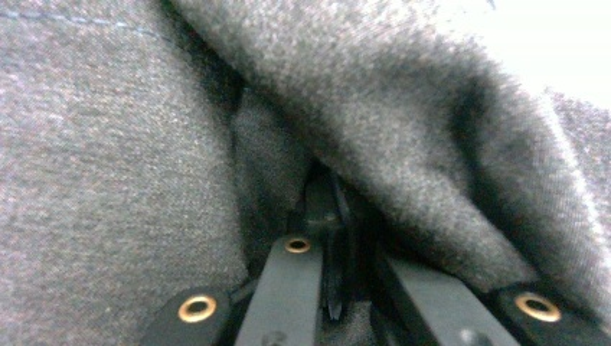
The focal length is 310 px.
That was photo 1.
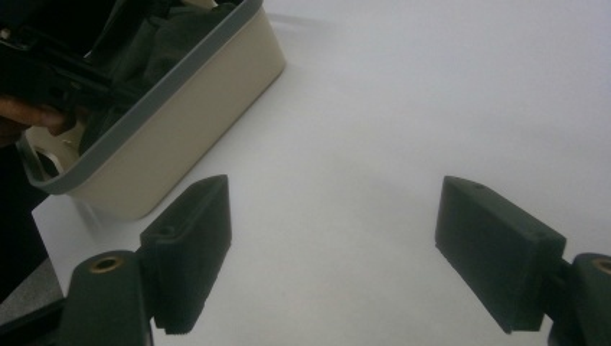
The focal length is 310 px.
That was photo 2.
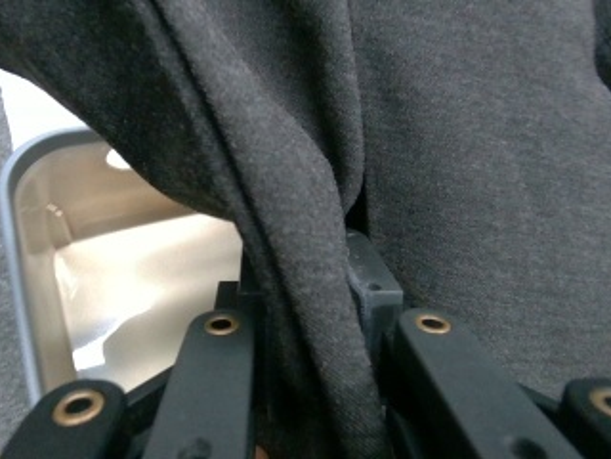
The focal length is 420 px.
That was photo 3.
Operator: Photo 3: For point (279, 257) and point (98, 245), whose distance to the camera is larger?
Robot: Point (98, 245)
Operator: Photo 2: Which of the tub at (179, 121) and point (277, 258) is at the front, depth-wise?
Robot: Point (277, 258)
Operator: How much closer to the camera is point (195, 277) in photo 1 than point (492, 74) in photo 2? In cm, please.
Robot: 18.5 cm
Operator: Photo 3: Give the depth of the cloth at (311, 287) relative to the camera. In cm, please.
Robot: Approximately 7.1 cm
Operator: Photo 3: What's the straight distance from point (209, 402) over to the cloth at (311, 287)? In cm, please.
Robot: Approximately 2.5 cm
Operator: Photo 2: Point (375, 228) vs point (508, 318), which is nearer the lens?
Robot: Point (508, 318)
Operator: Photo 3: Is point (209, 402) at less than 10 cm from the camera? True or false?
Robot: True
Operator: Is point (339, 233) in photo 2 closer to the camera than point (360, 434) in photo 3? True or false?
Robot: False
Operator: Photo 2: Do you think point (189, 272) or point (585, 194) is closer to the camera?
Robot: Point (189, 272)
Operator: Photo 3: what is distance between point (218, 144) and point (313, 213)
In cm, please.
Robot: Approximately 2.0 cm
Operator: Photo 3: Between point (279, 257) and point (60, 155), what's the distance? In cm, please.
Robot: Approximately 19.9 cm
